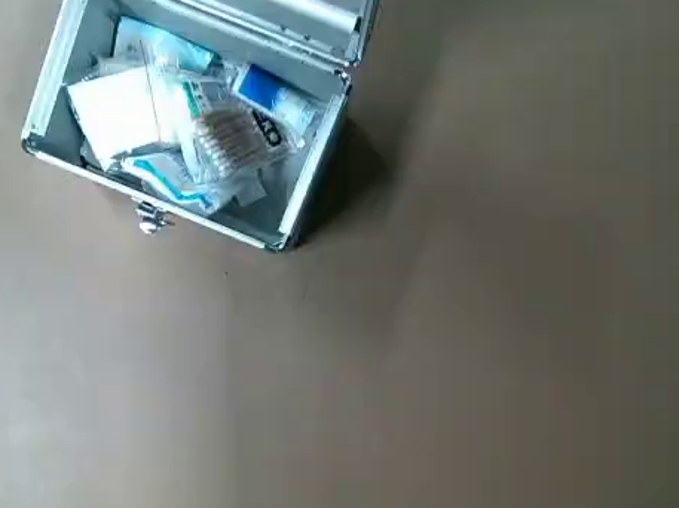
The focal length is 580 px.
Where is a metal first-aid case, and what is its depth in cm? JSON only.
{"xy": [303, 31], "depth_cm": 45.8}
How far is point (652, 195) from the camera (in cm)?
57.2
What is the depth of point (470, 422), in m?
0.619
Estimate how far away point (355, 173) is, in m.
0.591
